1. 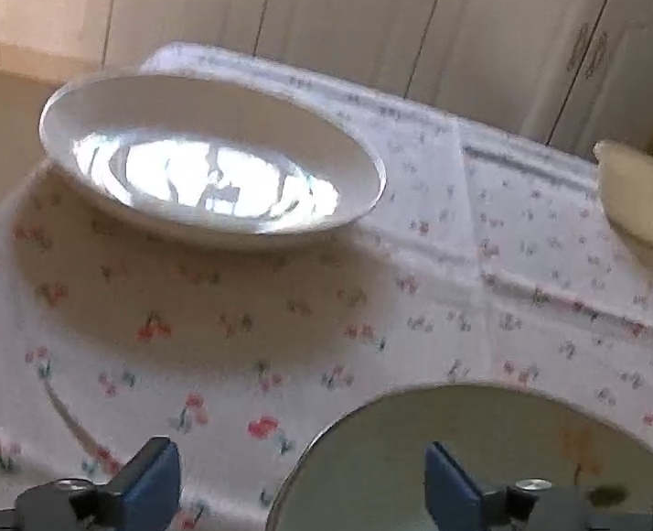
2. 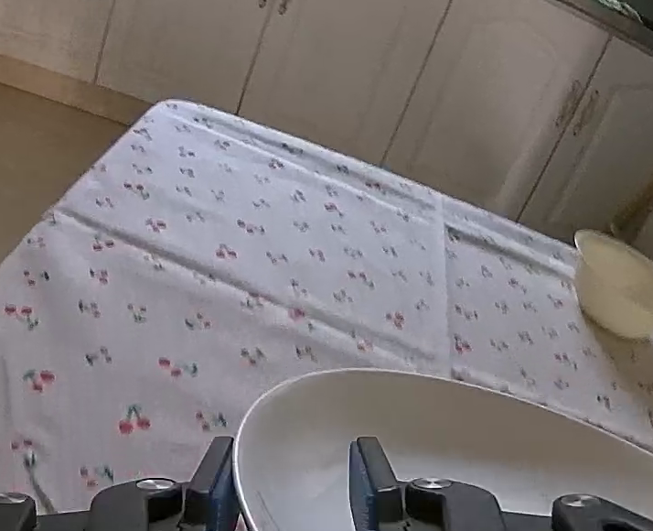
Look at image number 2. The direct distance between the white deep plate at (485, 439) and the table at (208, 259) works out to 0.214 meters.
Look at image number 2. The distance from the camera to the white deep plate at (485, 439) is 0.209 meters.
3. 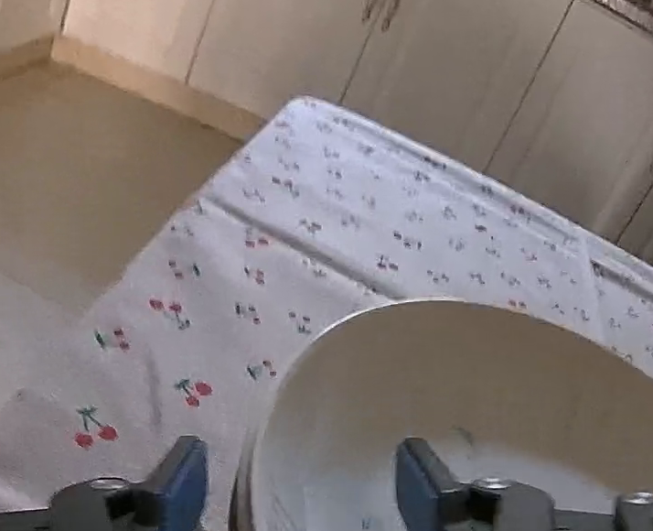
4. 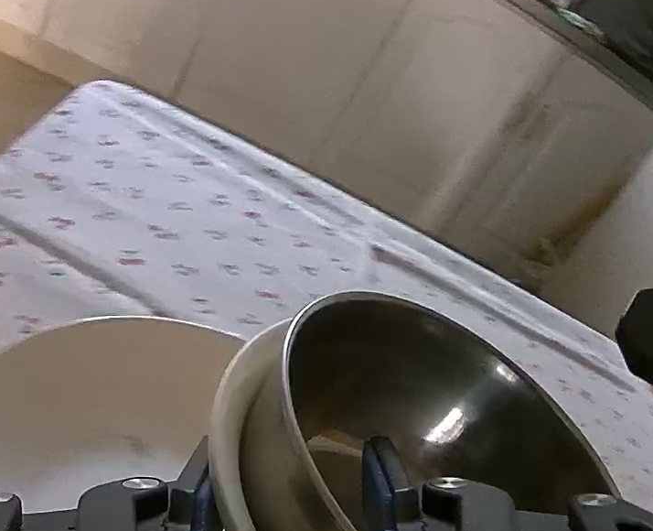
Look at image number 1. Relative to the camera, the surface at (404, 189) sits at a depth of 0.426 meters.
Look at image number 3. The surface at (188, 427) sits 0.223 meters from the camera.
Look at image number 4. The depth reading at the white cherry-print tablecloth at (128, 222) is 0.352 meters.
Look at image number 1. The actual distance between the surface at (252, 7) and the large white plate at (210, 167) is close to 1.305 meters.
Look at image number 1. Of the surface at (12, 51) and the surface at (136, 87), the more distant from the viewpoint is the surface at (12, 51).
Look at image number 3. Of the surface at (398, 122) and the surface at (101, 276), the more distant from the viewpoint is the surface at (398, 122).
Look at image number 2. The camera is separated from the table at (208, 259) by 0.382 meters.
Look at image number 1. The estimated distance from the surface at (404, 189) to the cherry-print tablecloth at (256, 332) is 0.174 meters.
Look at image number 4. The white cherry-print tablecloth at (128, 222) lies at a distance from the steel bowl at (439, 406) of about 0.221 meters.
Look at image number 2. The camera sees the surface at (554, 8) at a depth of 1.470 meters.
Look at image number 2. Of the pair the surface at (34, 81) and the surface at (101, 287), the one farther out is the surface at (34, 81).
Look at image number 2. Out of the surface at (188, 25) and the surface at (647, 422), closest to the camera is the surface at (647, 422).
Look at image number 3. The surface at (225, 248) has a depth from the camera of 0.314 meters.
